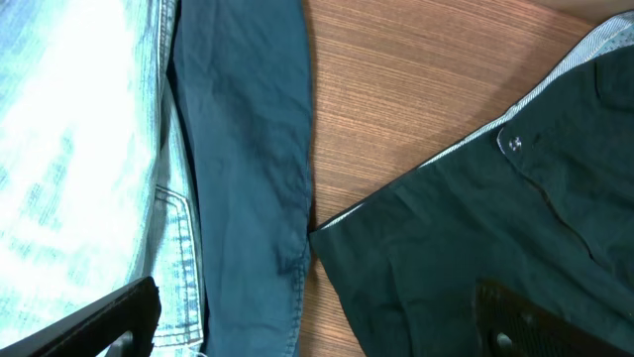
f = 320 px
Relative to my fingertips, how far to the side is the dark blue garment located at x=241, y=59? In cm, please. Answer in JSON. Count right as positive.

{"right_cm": -6.4}

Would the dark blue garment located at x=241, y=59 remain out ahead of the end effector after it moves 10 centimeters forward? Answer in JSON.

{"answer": true}

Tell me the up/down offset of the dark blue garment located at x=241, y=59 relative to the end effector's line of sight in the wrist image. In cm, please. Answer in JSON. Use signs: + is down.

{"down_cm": -4.4}

